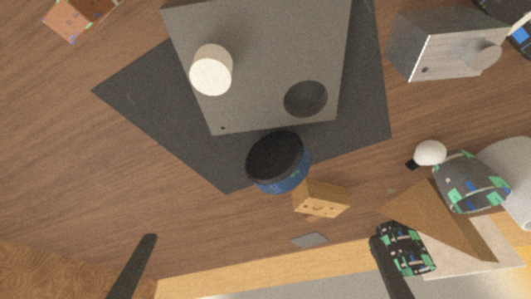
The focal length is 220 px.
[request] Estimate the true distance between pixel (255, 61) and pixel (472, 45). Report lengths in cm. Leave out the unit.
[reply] 18.1
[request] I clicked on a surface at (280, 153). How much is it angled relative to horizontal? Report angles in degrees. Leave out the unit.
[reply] 90
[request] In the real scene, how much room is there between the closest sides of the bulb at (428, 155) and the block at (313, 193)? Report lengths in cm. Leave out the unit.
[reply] 11.3
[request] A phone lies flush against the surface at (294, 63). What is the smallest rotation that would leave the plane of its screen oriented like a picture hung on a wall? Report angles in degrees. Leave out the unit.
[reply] 90
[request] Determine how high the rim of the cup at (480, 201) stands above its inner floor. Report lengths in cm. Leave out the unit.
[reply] 7.6
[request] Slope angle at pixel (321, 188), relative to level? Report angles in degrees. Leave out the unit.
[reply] 90
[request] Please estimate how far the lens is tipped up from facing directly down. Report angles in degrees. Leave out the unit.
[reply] 47
